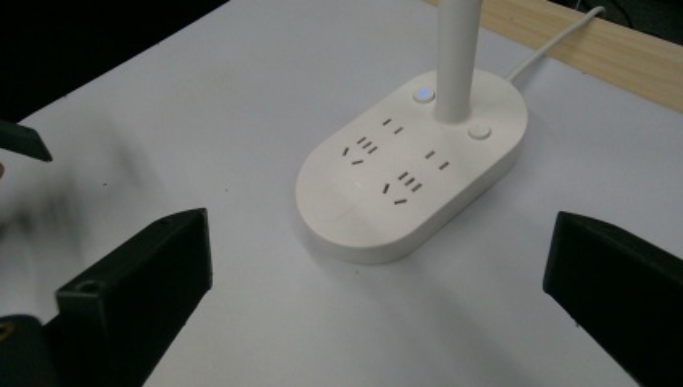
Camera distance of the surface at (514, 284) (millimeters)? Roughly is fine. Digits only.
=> 207
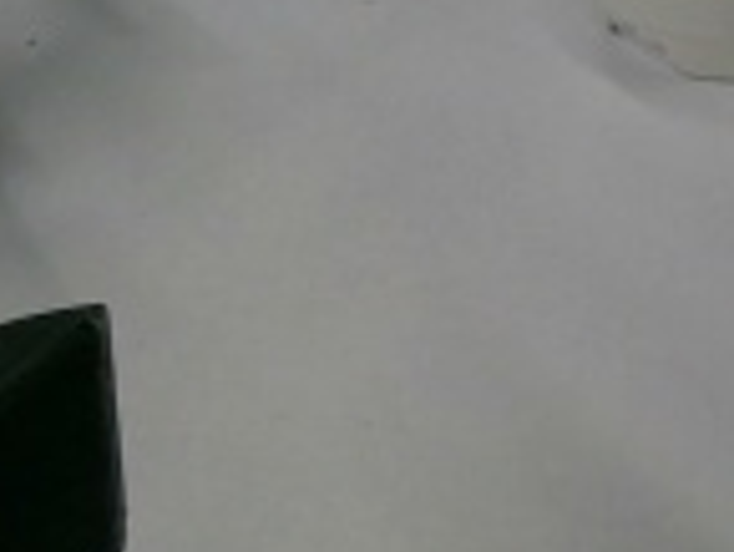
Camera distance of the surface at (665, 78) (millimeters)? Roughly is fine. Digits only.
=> 286
